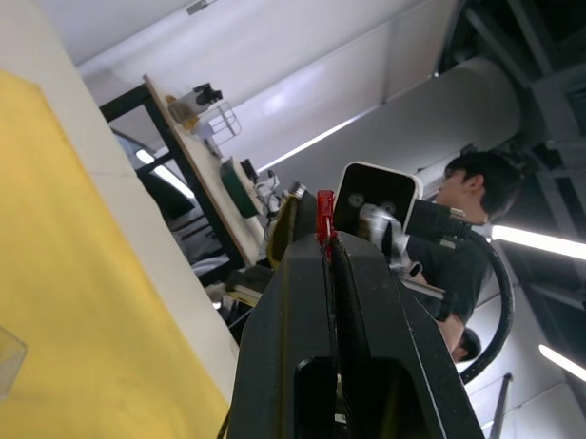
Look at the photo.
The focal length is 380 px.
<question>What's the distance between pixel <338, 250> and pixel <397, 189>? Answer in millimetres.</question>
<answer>Estimated: 131 mm.</answer>
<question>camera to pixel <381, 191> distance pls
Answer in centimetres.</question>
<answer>That's 20.9 cm.</answer>
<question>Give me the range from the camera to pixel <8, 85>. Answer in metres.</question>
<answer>Pixel <8, 85> sits about 0.379 m away.</answer>
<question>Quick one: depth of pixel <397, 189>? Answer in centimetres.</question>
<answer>Roughly 20.8 cm.</answer>
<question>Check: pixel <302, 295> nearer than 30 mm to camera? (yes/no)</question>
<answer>no</answer>
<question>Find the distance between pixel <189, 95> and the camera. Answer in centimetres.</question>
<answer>That's 120.2 cm.</answer>
